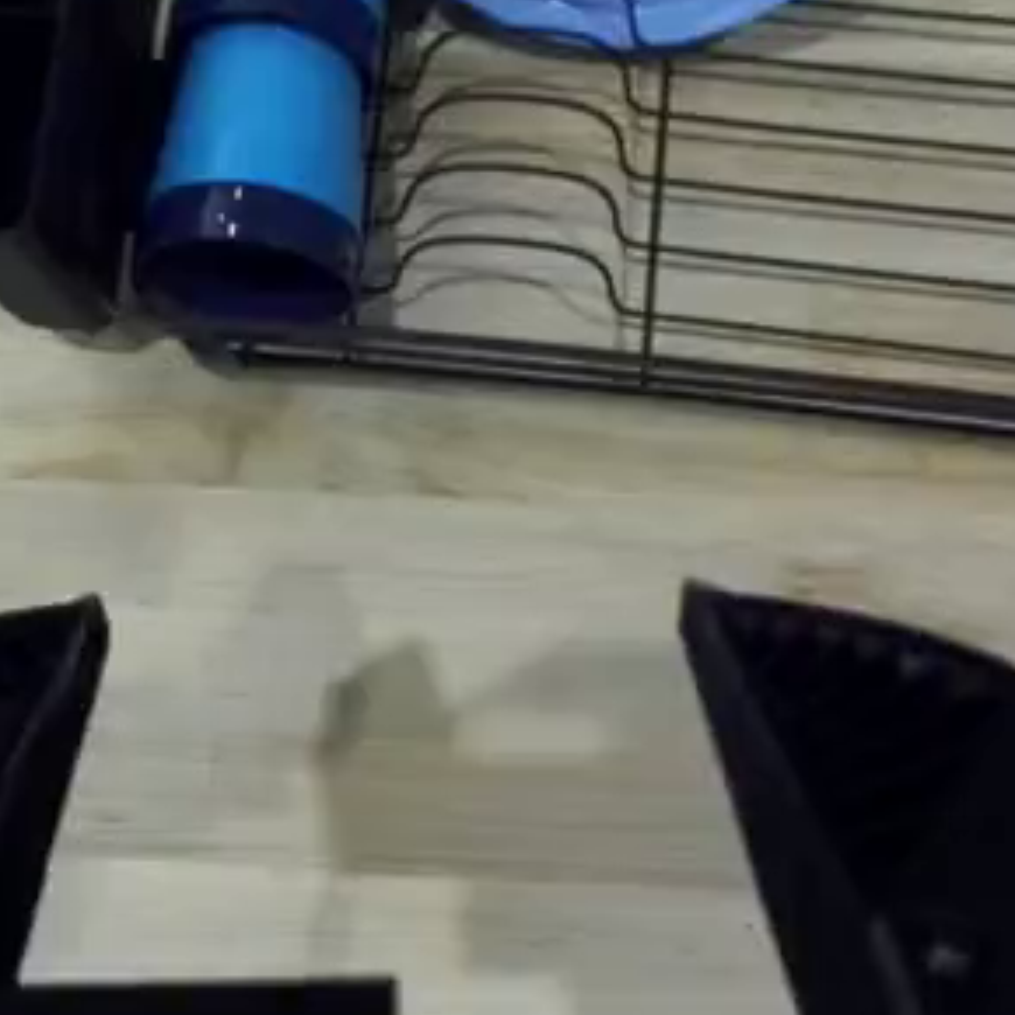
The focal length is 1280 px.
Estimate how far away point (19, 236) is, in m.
0.37
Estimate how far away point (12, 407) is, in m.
0.49
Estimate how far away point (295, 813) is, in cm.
45.9
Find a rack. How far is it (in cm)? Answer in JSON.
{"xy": [876, 211], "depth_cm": 49.6}
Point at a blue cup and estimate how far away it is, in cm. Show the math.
Pixel: (257, 218)
Edge pixels: (176, 88), (363, 115)
Span in pixels = sqrt((363 - 176)**2 + (115 - 88)**2) = 189 px
True span ~ 6.3 cm
Distance from the camera = focal length * true span / span in pixels = 1280 * 6.3 / 189 = 42.7 cm
